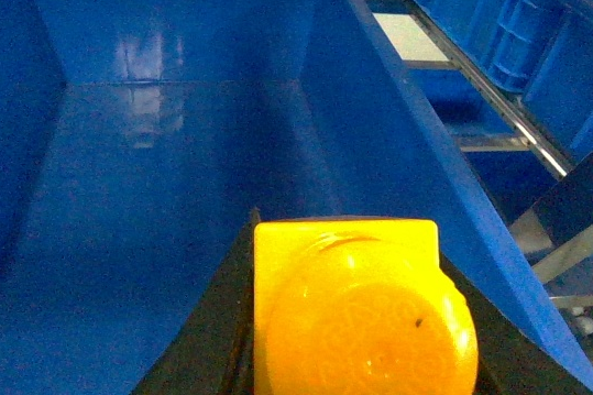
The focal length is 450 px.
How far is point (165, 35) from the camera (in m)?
0.55
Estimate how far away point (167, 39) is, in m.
0.55
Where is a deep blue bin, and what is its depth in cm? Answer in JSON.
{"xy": [144, 142], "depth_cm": 50.4}
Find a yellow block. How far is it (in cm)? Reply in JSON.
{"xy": [361, 319], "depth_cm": 6.1}
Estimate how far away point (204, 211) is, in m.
0.44
